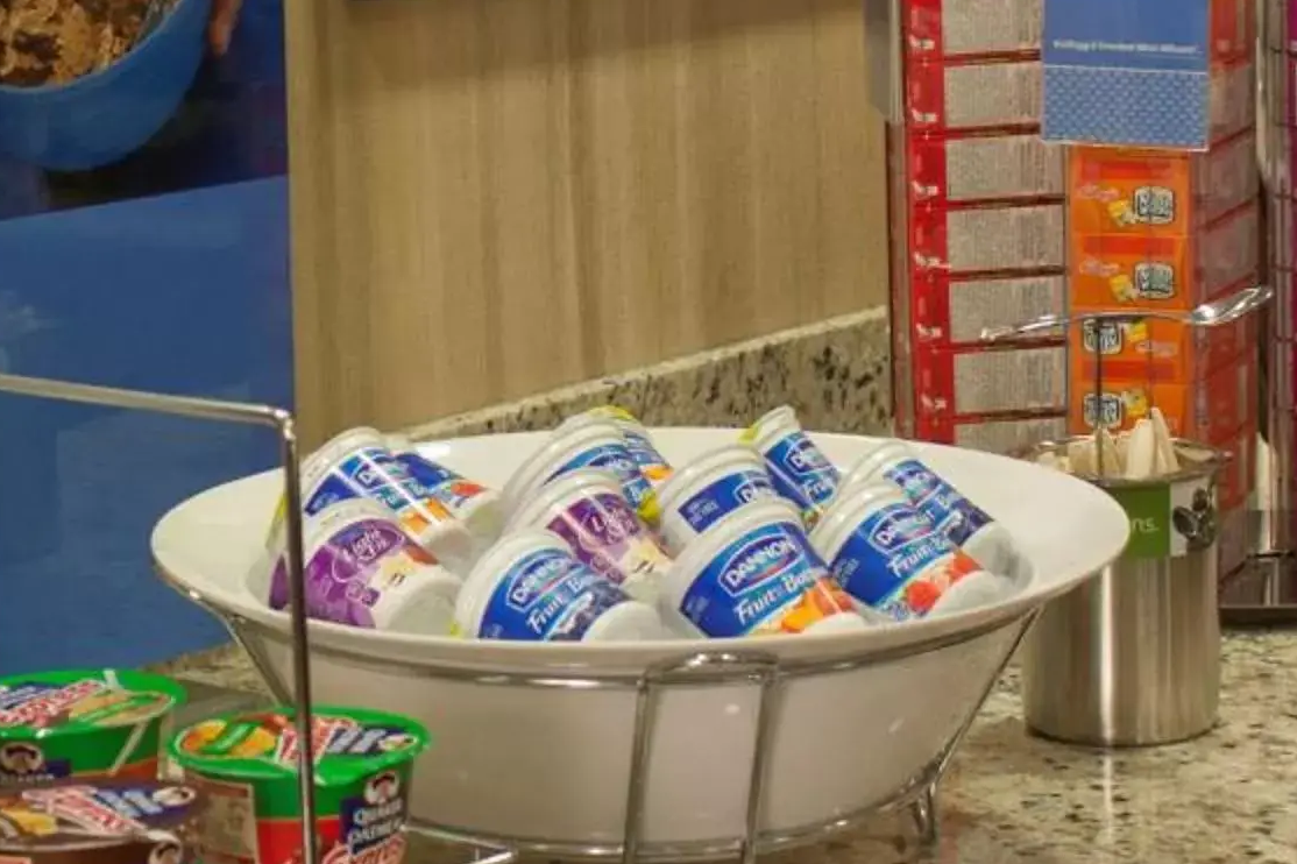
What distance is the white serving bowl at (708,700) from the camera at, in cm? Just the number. 224.3
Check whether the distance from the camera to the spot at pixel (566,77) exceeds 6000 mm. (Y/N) N
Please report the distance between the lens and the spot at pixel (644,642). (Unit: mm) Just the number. 2241
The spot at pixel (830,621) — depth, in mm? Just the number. 2266
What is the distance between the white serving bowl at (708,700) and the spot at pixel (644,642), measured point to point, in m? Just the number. 0.033
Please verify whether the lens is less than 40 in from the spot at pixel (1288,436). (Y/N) N
